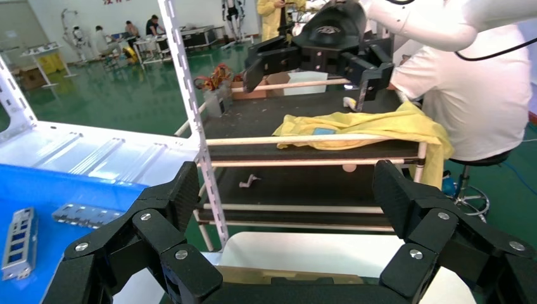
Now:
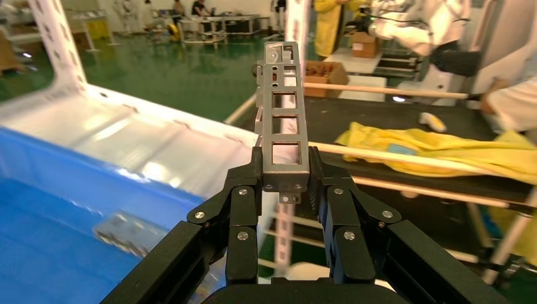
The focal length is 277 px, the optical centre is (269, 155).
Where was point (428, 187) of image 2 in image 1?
[344, 158]
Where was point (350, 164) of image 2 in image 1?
[281, 151]
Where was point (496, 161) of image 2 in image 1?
[387, 128]
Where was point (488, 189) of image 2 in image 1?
[389, 151]
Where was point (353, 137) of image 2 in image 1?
[284, 127]
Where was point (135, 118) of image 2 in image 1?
[81, 141]
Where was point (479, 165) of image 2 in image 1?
[375, 133]
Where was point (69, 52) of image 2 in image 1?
[18, 97]
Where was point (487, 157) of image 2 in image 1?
[382, 125]
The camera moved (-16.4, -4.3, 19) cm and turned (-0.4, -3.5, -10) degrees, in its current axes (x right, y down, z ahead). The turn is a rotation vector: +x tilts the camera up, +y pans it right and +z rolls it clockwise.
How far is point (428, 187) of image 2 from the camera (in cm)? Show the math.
In image 1: (344, 158)
Lens distortion: small
Corrected for the turn = (344, 158) rotated by (0.4, 3.5, 10) degrees = (361, 171)
Disparity in x = 361 - 428 = -67 px
Pixels from centre = 361 - 269 = 92 px
Depth = (focal length * move right - pixels from centre * move ahead) / disparity = (277 * (-16.4) - 92 * 19) / (-67) = (-4542.8 - 1748) / (-67) = -6290.8 / (-67) = 93.9 cm
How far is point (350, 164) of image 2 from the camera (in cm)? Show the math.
In image 1: (281, 151)
Lens distortion: small
Corrected for the turn = (281, 151) rotated by (0.4, 3.5, 10) degrees = (299, 153)
Disparity in x = 299 - 350 = -51 px
Pixels from centre = 299 - 269 = 30 px
Depth = (focal length * move right - pixels from centre * move ahead) / disparity = (277 * (-16.4) - 30 * 19) / (-51) = (-4542.8 - 570) / (-51) = -5112.8 / (-51) = 100.3 cm
